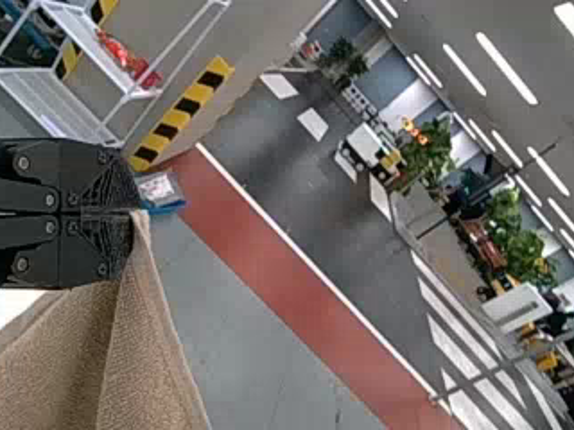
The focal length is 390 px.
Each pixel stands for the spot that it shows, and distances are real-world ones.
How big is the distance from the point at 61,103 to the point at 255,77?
3.792ft

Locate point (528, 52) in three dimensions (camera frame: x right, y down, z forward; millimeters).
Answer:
(2754, -1860, 4511)

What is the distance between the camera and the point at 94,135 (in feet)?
6.418

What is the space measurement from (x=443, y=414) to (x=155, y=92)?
3253mm

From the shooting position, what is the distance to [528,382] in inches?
253.28

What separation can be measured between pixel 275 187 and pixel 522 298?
213.35 inches

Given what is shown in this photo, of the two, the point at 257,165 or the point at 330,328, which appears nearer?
the point at 330,328

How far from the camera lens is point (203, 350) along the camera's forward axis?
1688mm

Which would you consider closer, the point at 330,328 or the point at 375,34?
the point at 330,328

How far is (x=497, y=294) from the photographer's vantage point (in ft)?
24.411

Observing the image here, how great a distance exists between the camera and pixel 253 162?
370.2 cm

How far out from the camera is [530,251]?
302.87 inches

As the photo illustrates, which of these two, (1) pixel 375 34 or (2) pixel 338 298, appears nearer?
(2) pixel 338 298

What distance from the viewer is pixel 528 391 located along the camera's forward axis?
604.1 centimetres

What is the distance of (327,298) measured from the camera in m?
2.987

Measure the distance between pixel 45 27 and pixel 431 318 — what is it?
4.625m

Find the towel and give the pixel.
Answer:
(151, 357)

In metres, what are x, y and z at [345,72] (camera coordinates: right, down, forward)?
(1.430, -3.532, 9.644)
